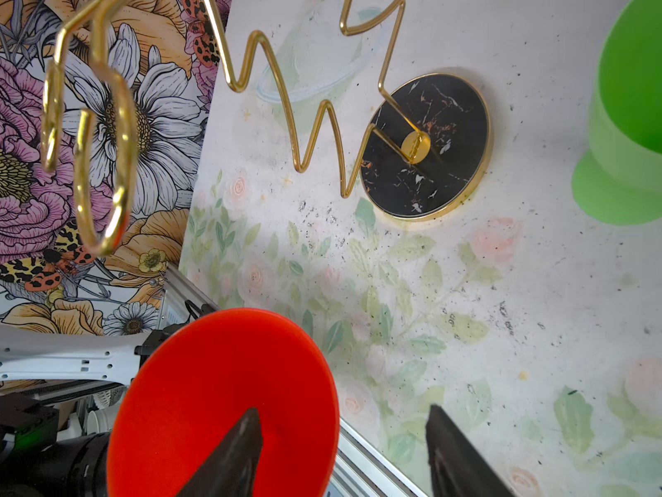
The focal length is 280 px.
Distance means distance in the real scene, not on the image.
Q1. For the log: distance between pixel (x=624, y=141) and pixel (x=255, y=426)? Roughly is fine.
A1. They're about 18 cm apart.

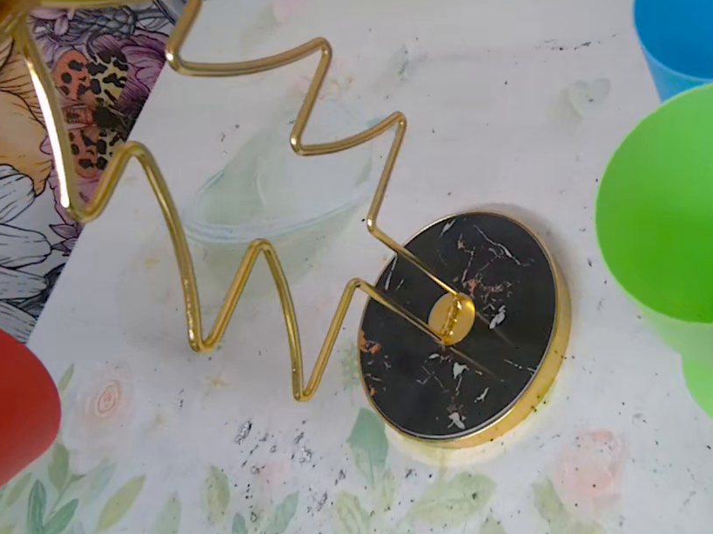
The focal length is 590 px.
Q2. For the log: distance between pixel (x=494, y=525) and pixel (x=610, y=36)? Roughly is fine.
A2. They're about 34 cm apart.

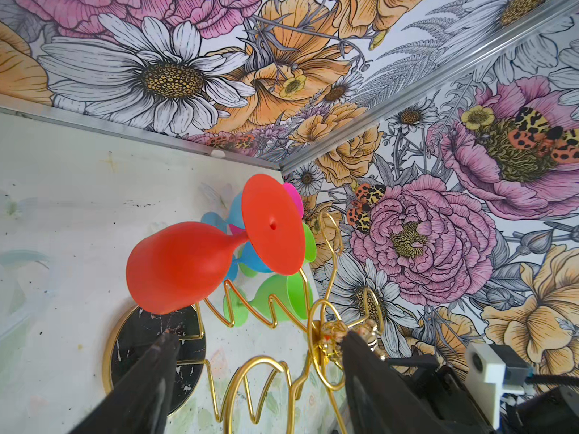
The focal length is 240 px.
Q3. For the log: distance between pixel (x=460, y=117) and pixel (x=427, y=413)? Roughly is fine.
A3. They're about 81 cm apart.

